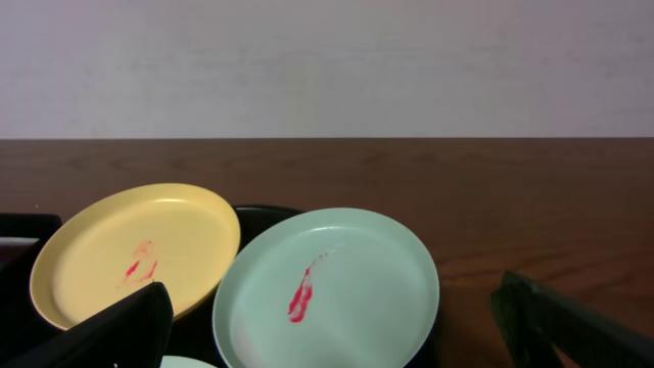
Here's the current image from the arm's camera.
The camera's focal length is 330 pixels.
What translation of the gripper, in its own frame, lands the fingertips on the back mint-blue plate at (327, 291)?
2 millimeters right, 131 millimeters down, 147 millimeters forward
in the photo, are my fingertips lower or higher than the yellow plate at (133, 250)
lower
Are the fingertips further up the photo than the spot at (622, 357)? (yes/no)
yes
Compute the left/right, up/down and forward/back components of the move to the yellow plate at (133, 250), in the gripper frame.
191 millimeters left, 127 millimeters down, 197 millimeters forward
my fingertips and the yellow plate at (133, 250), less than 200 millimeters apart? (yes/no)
no
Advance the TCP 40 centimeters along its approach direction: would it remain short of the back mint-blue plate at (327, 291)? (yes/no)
no
